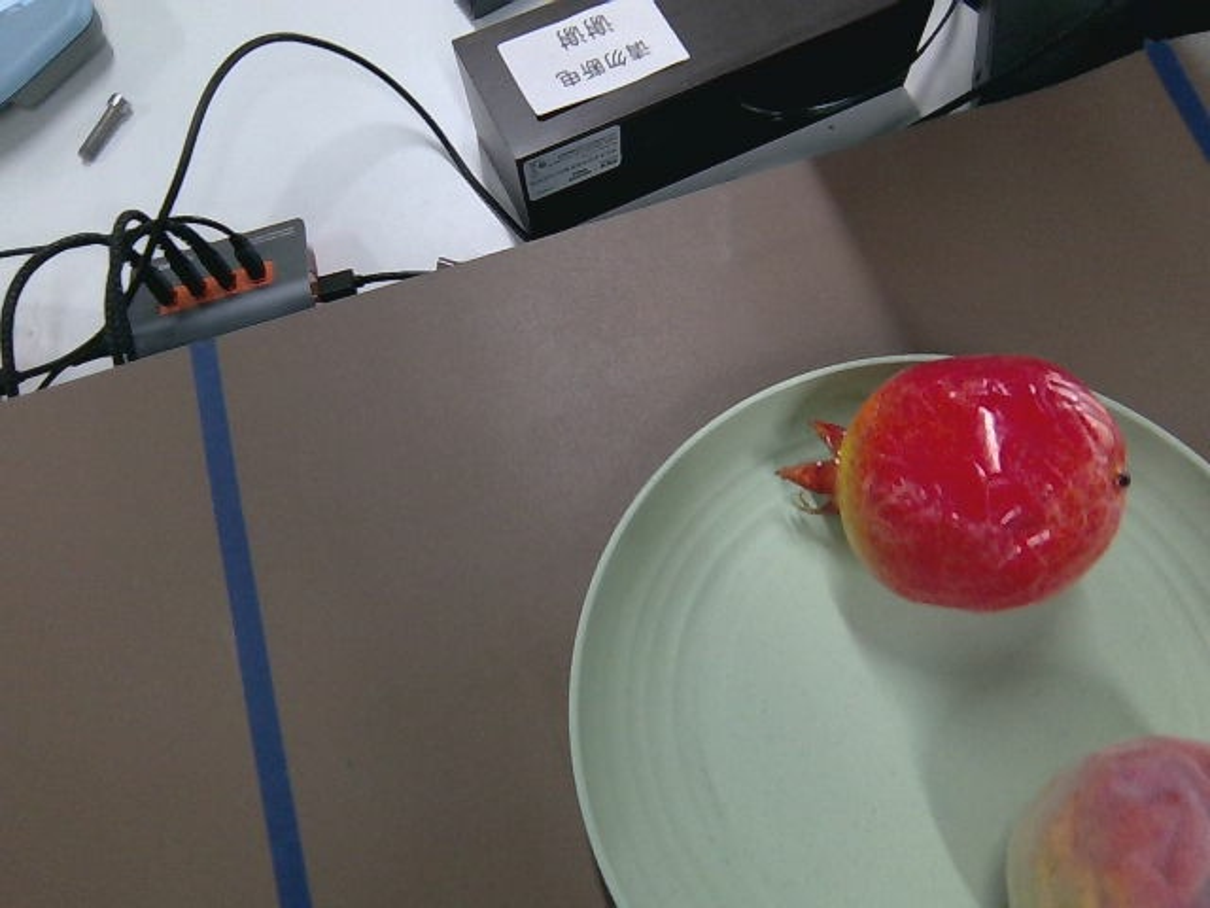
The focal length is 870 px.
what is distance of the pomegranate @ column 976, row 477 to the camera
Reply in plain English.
24.2 cm or so.
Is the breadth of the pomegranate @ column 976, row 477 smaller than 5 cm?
No
